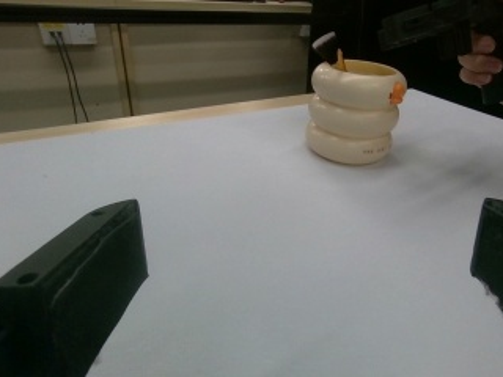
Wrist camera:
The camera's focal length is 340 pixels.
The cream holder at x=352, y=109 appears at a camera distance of 352 mm.
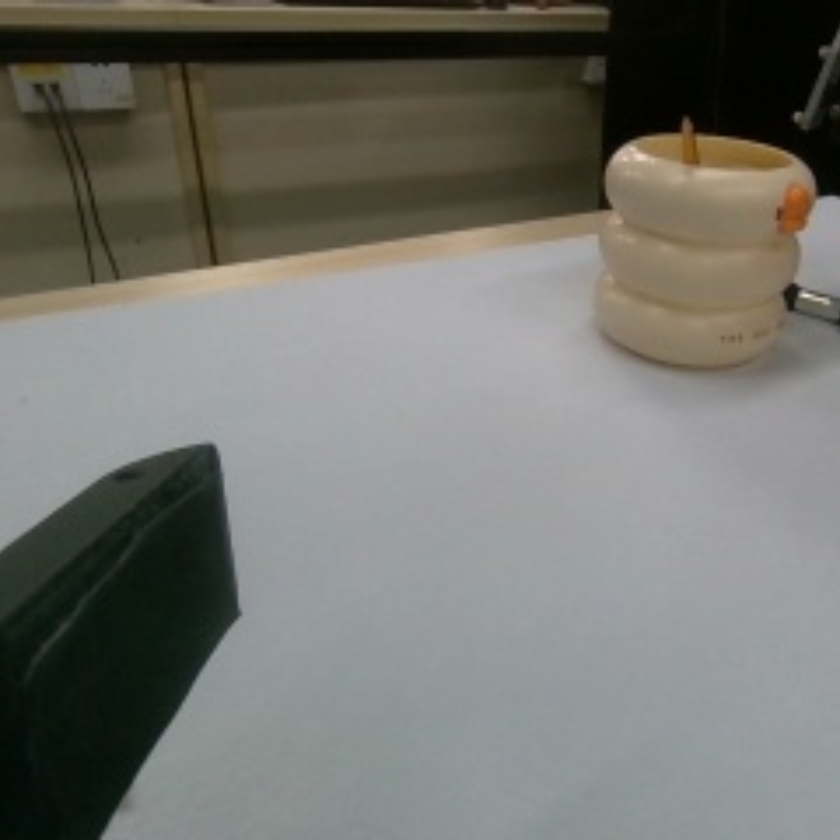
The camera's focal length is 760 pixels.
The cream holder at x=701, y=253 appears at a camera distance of 355 mm.
